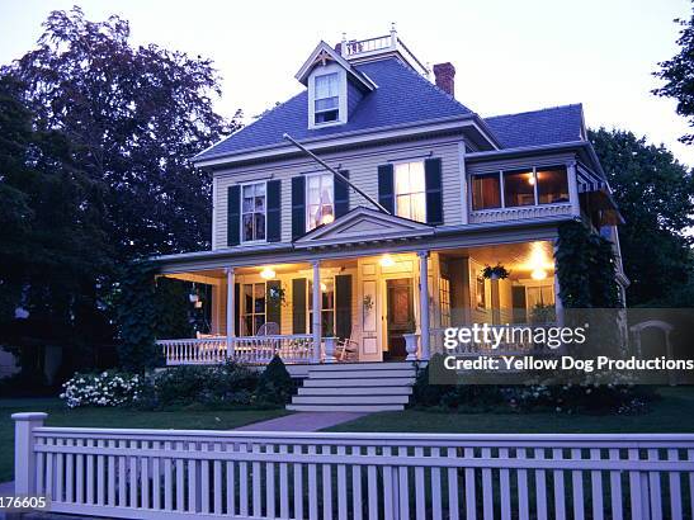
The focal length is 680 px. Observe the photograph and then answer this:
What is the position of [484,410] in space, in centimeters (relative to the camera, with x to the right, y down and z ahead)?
(247, 271, 1225)

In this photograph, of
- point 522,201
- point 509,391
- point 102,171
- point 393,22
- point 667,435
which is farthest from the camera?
point 102,171

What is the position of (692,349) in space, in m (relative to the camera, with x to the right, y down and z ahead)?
(12.00, 3.11, 23.51)

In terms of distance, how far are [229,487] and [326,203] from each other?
46.2 ft

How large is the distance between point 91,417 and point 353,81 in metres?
11.8

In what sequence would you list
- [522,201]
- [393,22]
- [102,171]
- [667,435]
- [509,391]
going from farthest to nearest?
1. [102,171]
2. [393,22]
3. [522,201]
4. [509,391]
5. [667,435]

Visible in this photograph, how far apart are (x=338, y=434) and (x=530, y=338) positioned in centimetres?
979

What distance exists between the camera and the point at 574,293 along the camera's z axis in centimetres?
1342

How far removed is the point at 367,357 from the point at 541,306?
4.88m

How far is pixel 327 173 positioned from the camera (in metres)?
19.1

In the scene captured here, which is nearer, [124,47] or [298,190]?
[298,190]

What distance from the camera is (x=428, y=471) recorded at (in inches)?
291

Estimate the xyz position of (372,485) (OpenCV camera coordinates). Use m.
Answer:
(0.18, 1.58, 4.79)

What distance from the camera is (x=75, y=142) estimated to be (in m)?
24.0

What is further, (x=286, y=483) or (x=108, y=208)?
(x=108, y=208)

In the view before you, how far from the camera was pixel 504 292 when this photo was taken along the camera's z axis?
19.8 m

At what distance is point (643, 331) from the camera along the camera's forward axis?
24.6 metres

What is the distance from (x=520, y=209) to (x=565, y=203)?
1.08 metres

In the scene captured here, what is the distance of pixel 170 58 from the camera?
91.3ft

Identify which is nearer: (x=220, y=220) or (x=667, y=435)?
(x=667, y=435)

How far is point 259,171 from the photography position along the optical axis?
19.9 metres

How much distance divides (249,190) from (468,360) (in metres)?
9.02

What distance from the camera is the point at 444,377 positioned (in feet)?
45.0
